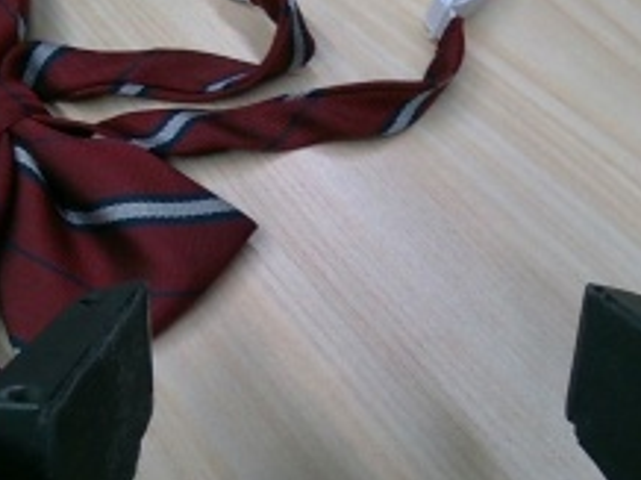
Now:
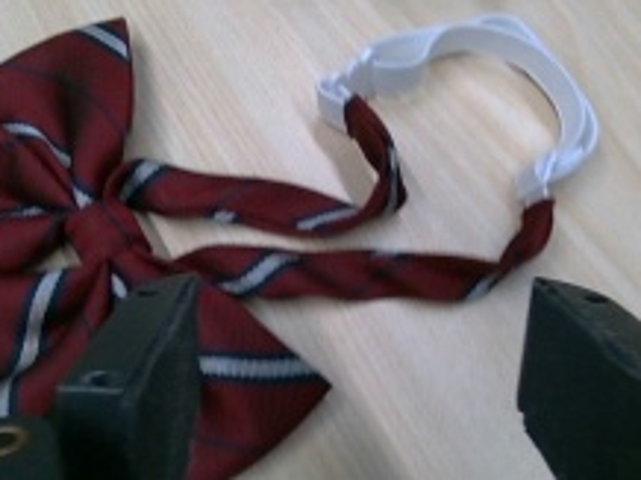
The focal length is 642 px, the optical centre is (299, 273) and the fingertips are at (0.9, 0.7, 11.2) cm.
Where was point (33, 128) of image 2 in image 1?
out of view
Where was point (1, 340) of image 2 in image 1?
out of view
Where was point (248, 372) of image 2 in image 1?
[166, 214]
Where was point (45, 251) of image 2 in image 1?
out of view
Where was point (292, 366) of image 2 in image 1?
[213, 206]
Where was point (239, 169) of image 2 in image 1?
[140, 45]
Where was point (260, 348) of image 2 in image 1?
[178, 192]
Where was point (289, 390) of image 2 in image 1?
[213, 230]
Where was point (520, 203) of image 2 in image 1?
[433, 41]
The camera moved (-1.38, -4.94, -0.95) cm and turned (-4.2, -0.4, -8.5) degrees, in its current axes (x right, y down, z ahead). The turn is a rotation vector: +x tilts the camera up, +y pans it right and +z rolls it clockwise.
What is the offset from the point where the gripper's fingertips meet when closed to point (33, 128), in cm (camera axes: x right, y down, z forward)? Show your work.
Same point in image 1: out of view, so can't triangulate
Depth by eye ≈ 17.1 cm
Right of the camera = (x - centre x) * depth / focal length = (33 - 299) * 17.1 / 642 = -7.1 cm
Down from the camera = (y - centre y) * depth / focal length = (128 - 273) * 17.1 / 642 = -3.9 cm
Offset = (right, down, depth) - fingertips = (-7.1, -3.9, 17.1) - (0.9, 0.7, 11.2) = (-8.0, -4.6, 5.9) cm
Is that point where the fingertips would close? no
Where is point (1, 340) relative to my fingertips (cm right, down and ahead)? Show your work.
Same point in image 1: out of view, so can't triangulate
Depth by eye ≈ 14.7 cm
Right of the camera = (x - centre x) * depth / focal length = (1 - 299) * 14.7 / 642 = -6.8 cm
Down from the camera = (y - centre y) * depth / focal length = (340 - 273) * 14.7 / 642 = 1.5 cm
Offset = (right, down, depth) - fingertips = (-6.8, 1.5, 14.7) - (0.9, 0.7, 11.2) = (-7.7, 0.8, 3.5) cm
Is that point where the fingertips would close? no
